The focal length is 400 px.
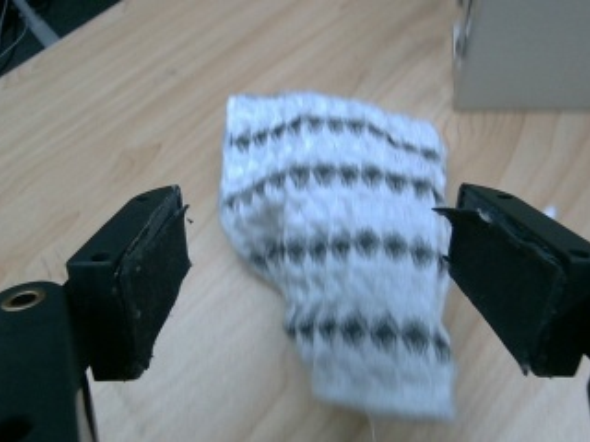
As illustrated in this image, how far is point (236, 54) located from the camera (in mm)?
293

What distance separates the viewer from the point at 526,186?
8.03 inches

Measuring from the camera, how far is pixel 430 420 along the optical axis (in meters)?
0.159

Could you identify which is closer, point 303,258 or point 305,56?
point 303,258

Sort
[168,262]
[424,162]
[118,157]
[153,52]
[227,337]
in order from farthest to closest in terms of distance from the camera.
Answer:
[153,52] → [118,157] → [424,162] → [227,337] → [168,262]

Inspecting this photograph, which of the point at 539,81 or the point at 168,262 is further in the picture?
the point at 539,81

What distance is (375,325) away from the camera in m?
0.168

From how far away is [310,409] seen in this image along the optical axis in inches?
6.59

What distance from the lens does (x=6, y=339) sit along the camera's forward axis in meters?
0.059

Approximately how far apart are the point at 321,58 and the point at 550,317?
0.797 ft

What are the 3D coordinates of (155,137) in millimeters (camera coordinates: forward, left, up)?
(262, 92, 56)

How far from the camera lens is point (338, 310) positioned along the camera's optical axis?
0.566 feet

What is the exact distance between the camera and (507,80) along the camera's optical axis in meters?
0.212

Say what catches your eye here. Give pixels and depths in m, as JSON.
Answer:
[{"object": "patterned cloth", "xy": [343, 249], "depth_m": 0.177}]

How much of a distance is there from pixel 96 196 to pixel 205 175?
70 mm

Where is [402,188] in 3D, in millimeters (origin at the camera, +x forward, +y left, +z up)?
(196, -53, 16)

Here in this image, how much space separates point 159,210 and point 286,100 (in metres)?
0.163

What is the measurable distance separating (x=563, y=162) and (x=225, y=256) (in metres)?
0.183
